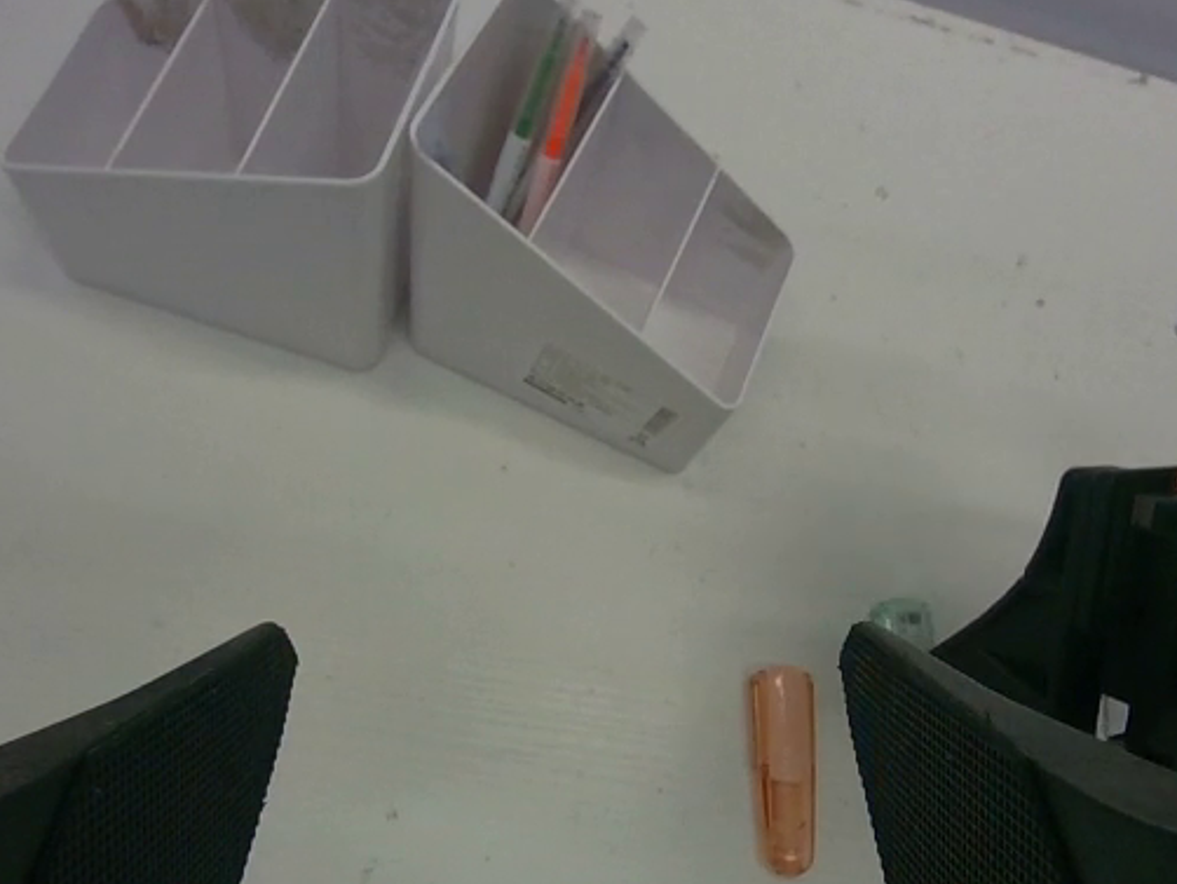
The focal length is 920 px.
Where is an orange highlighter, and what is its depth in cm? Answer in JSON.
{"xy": [784, 770], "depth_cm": 37.9}
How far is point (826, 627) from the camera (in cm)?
41.9
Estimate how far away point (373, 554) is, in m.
0.385
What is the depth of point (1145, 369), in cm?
51.4
